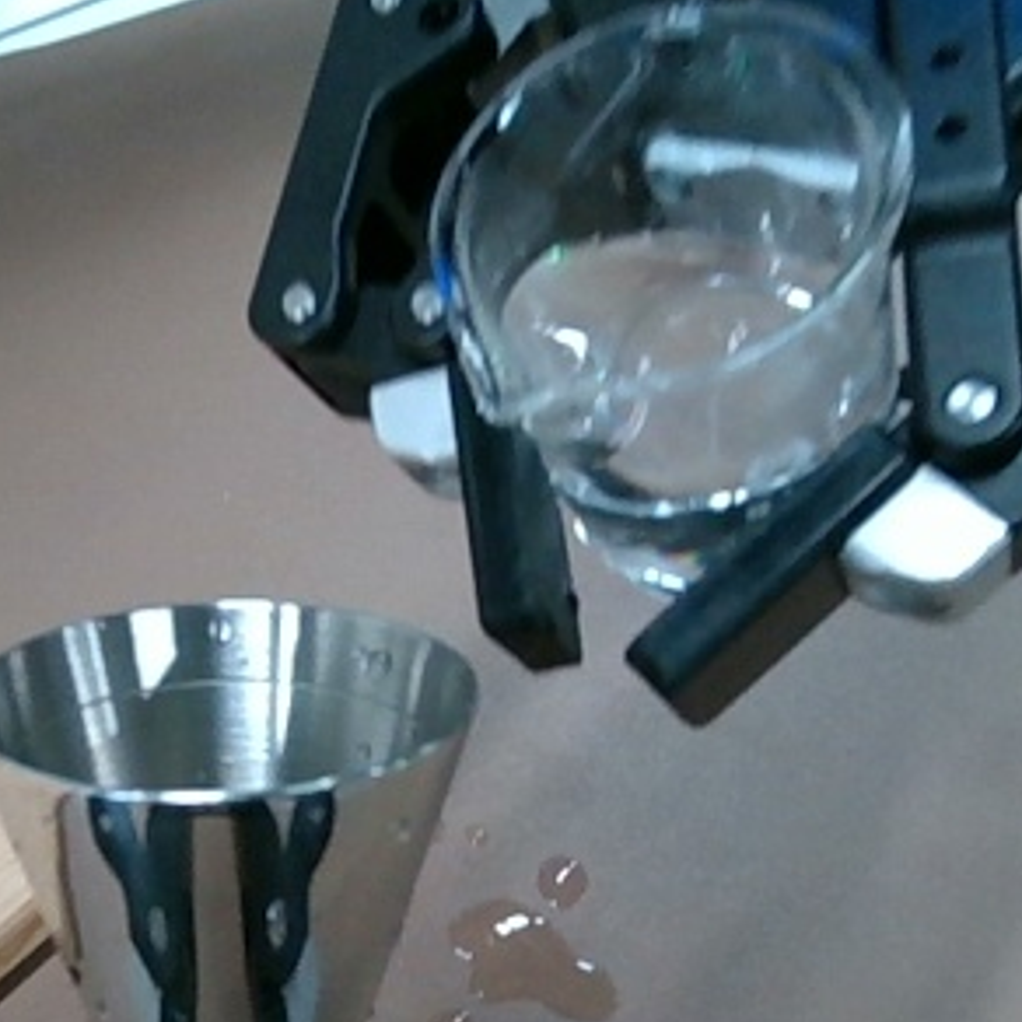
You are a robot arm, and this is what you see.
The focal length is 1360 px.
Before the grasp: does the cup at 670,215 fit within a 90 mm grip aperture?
Yes
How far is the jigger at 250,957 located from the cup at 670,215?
About 95 mm
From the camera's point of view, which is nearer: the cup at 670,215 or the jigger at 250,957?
The jigger
